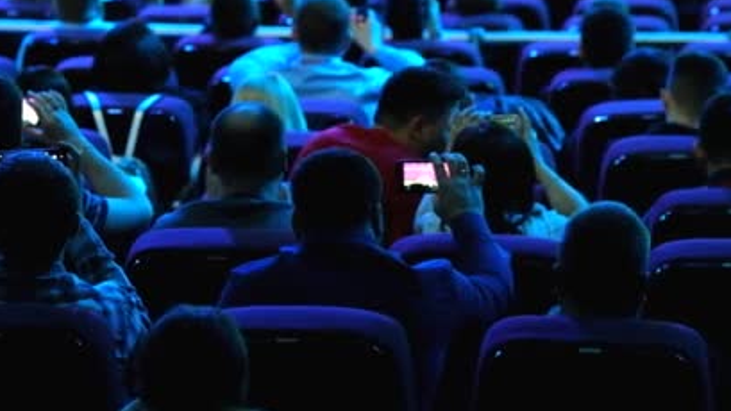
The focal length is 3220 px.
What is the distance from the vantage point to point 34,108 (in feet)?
30.3

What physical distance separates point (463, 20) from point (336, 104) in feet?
11.3

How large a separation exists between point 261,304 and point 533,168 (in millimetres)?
1457

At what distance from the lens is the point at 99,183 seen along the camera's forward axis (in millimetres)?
9270

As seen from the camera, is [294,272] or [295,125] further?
[295,125]

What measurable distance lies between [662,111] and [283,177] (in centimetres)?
172

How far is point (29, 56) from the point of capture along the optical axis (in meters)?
13.4

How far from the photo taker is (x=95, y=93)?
11247 mm

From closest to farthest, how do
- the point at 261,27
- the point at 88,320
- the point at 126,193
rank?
1. the point at 88,320
2. the point at 126,193
3. the point at 261,27

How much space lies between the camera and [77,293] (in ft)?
23.6

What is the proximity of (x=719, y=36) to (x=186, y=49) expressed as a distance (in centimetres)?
251

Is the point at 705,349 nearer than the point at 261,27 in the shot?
Yes

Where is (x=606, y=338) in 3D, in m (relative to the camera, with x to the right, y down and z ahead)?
(0.49, 0.27, 6.56)

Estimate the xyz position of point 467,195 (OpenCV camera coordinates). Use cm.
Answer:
(25, -2, 780)

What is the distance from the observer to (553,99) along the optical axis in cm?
1227

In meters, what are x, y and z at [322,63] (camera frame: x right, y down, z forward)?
(-0.16, -0.53, 12.10)

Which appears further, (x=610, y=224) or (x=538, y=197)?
(x=538, y=197)

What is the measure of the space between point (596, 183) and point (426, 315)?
3.69m

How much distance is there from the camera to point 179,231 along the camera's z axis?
800cm

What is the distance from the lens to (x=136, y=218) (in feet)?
30.4

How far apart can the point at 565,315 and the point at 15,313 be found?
3.90 ft

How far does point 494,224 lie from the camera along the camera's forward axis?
8.61m

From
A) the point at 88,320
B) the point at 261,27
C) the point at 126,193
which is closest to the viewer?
the point at 88,320
